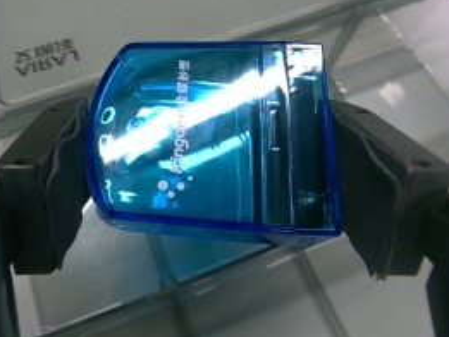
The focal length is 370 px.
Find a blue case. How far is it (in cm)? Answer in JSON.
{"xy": [210, 167], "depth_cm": 9.1}
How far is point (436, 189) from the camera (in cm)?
7.2
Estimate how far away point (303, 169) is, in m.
0.089
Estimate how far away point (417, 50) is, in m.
0.177
